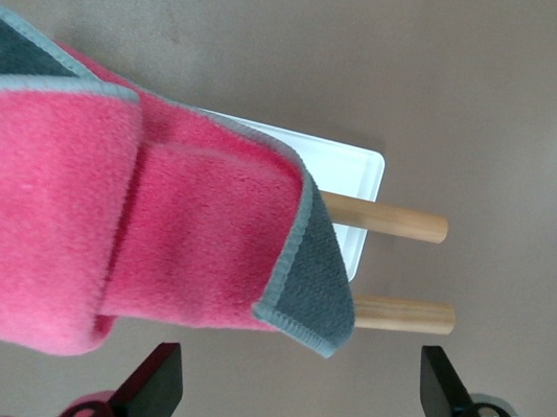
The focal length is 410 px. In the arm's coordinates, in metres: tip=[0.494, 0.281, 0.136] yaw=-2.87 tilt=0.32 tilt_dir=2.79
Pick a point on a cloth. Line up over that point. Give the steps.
Cloth: pixel (140, 205)
Where the gripper would land: (262, 233)
Offset right in the image ≈ -0.057 m
Offset up in the image ≈ 0.061 m
Image right, in the arm's axes = (cos(yaw), sin(yaw)) = (cos(-2.87), sin(-2.87)) = (-0.963, -0.268)
Image up, in the arm's axes = (-sin(yaw), cos(yaw)) = (0.268, -0.963)
Move = offset right × image right + offset up × image up = -0.057 × (-0.963, -0.268) + 0.061 × (0.268, -0.963) = (0.071, -0.043) m
Target = tip + move = (0.494, 0.281) + (0.071, -0.043) = (0.565, 0.238) m
Length of the move = √(0.071² + (-0.043)²) = 0.083 m
Lined up already (within 0.02 m)? 0.083 ≥ 0.02, so no
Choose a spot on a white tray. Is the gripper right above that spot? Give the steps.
White tray: pixel (344, 168)
Where the gripper would land: (262, 233)
Offset right in the image ≈ 0.063 m
Offset up in the image ≈ 0.045 m
Image right, in the arm's axes = (cos(yaw), sin(yaw)) = (cos(-2.87), sin(-2.87)) = (-0.963, -0.268)
Image up, in the arm's axes = (-sin(yaw), cos(yaw)) = (0.268, -0.963)
Move = offset right × image right + offset up × image up = 0.063 × (-0.963, -0.268) + 0.045 × (0.268, -0.963) = (-0.049, -0.060) m
Target = tip + move = (0.494, 0.281) + (-0.049, -0.060) = (0.445, 0.221) m
Length of the move = √((-0.049)² + (-0.060)²) = 0.077 m
Lined up (within 0.02 m)? 0.077 ≥ 0.02, so no
